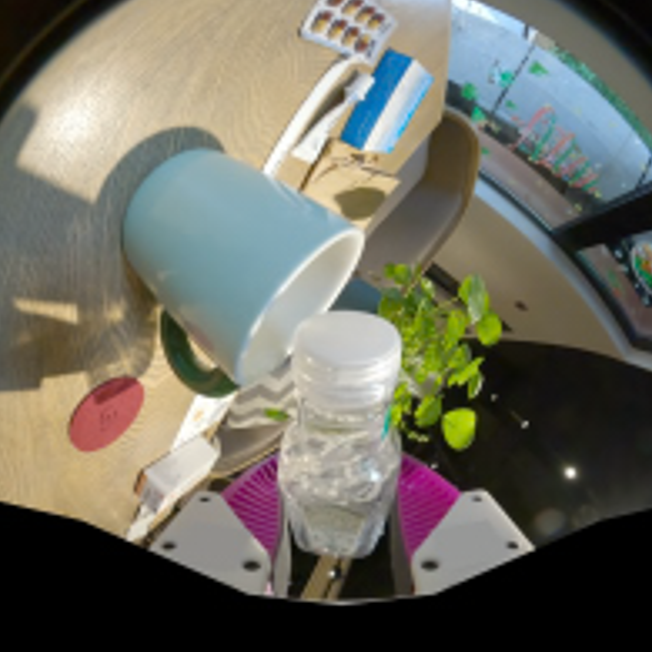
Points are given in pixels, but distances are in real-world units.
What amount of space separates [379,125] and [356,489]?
10.02 inches

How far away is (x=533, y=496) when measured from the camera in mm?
2085

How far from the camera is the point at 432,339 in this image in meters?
0.33

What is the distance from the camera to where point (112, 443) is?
206 mm

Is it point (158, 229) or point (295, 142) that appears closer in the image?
point (158, 229)

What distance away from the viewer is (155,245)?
0.10 metres

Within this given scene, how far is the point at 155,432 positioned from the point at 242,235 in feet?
1.01

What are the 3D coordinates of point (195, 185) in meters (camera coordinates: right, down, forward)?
(-0.054, -0.058, 0.101)

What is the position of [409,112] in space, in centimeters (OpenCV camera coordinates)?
(7.6, -20.8, 21.5)

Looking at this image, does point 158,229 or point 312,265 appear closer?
point 158,229

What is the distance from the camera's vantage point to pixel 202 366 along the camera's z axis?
0.16 m

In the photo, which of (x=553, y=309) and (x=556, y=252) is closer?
(x=556, y=252)

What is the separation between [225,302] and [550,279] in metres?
2.02

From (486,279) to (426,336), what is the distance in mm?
2623

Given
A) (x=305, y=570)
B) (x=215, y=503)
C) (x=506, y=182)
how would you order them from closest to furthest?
1. (x=215, y=503)
2. (x=506, y=182)
3. (x=305, y=570)

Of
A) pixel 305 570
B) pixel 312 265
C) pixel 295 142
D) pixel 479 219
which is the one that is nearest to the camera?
pixel 312 265

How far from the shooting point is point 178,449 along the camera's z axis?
38.9cm

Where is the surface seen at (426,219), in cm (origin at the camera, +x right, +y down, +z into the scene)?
(45.8, -50.2, 123.9)

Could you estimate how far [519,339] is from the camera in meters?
3.33

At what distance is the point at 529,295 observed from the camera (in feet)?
6.41

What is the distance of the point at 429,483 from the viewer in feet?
0.35

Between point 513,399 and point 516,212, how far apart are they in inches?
105.54

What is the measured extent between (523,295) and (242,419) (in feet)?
7.62
